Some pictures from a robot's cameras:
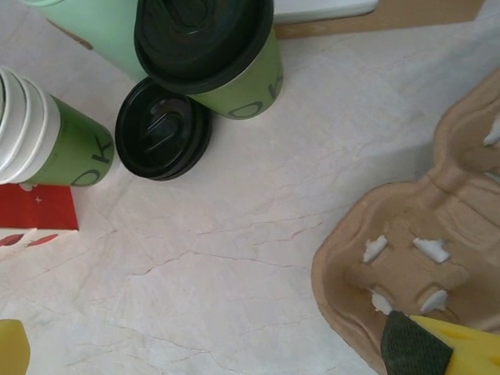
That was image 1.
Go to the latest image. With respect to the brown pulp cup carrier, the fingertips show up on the left side of the frame.
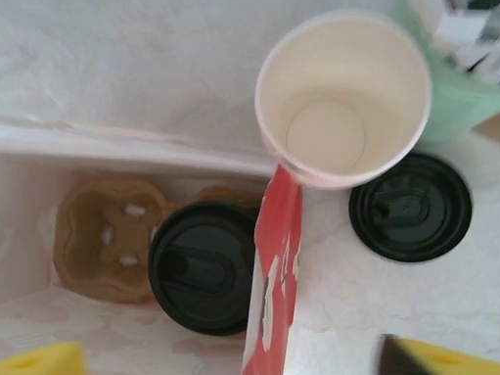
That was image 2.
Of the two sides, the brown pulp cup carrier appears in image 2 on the left.
